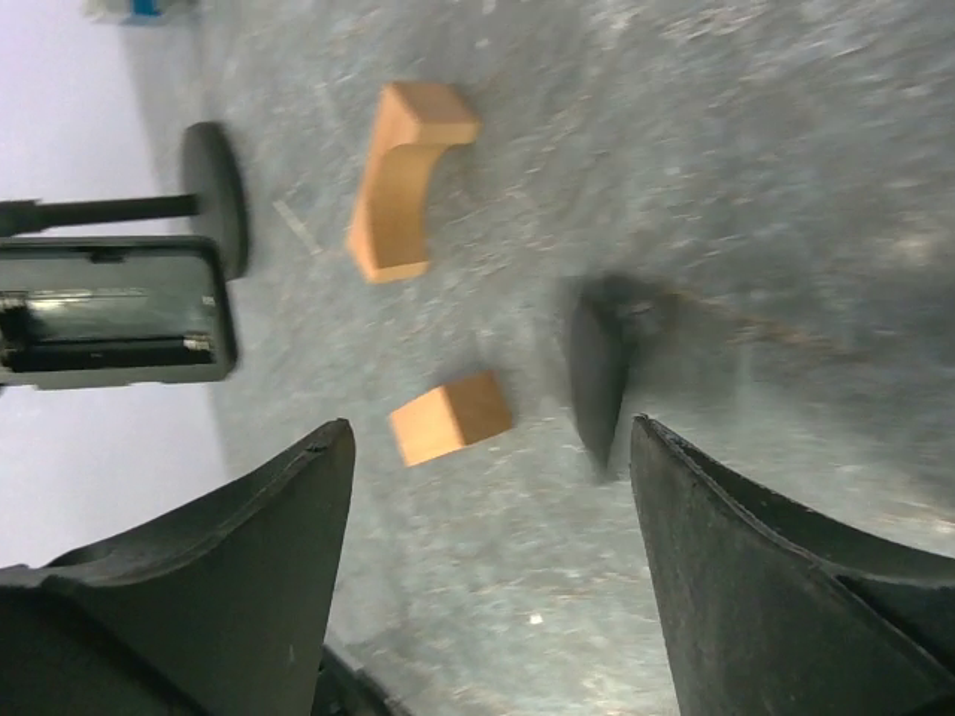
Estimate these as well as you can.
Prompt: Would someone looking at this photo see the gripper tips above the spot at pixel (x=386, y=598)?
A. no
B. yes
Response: B

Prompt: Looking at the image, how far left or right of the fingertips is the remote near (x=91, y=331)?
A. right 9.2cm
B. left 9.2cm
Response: B

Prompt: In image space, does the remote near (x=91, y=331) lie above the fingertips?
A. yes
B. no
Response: A

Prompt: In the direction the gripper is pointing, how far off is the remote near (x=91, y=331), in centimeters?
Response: 1.8cm.

